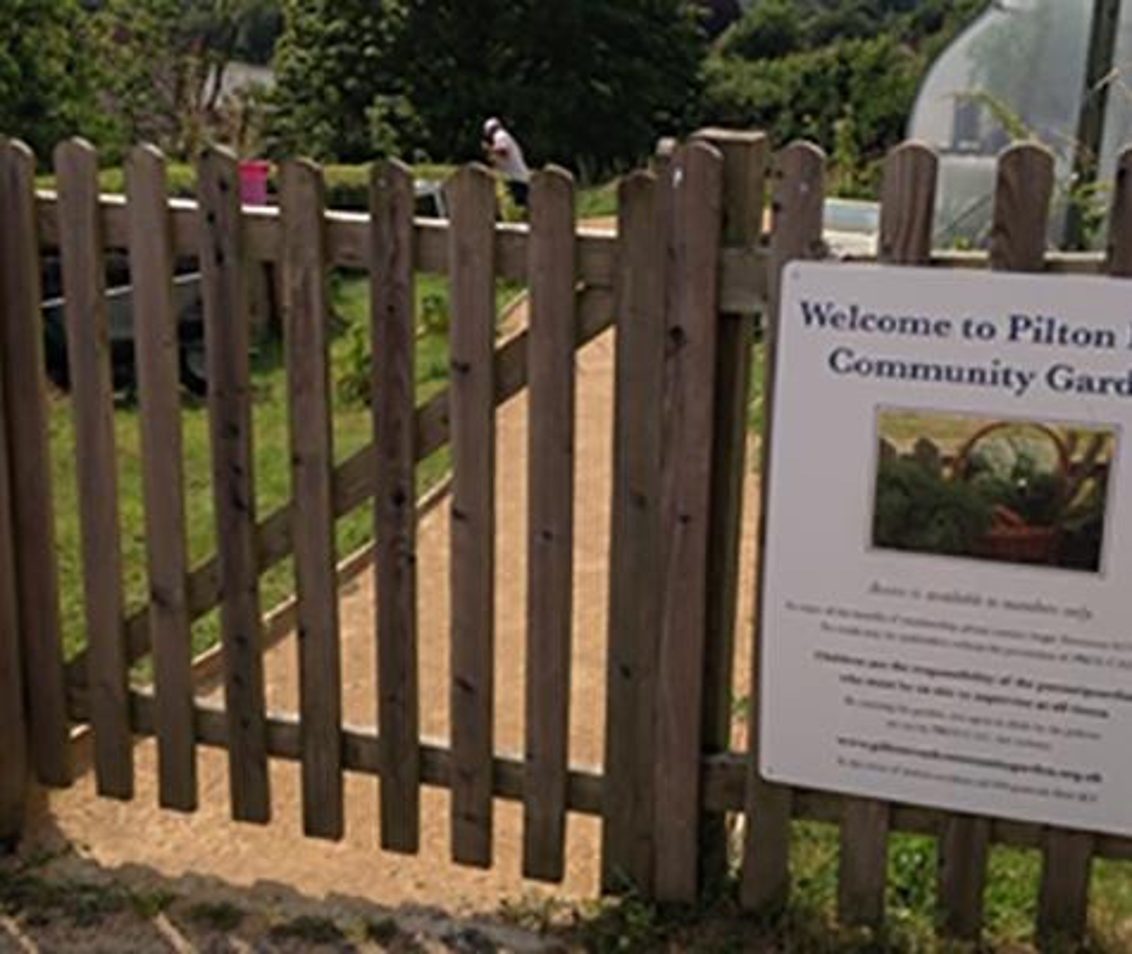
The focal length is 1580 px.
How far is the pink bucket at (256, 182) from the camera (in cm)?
775.8
